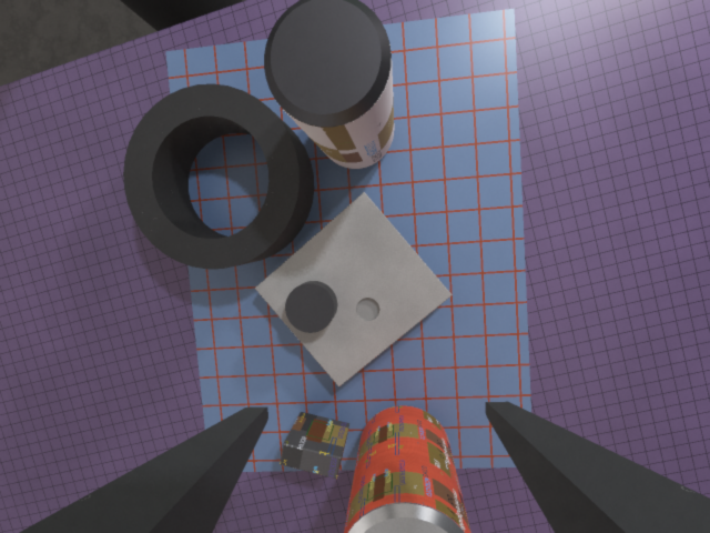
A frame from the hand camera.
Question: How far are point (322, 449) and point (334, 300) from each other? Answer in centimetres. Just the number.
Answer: 10

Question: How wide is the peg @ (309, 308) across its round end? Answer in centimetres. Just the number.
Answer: 3

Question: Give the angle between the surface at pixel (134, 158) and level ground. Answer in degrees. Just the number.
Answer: 0

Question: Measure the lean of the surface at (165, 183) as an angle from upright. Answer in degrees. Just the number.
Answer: 0

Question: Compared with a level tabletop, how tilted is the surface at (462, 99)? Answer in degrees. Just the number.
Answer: 0

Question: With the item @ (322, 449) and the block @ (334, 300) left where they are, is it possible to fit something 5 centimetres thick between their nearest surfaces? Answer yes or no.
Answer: no

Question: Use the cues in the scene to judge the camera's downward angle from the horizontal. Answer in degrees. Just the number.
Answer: 83

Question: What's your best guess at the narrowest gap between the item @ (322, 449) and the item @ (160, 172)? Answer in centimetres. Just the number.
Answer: 12

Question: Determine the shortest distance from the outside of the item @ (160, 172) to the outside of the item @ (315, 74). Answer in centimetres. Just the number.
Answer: 1

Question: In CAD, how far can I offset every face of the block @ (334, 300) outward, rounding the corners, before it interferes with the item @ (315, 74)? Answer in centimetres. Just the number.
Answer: 2

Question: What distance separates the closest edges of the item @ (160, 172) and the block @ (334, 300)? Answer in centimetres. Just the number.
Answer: 1

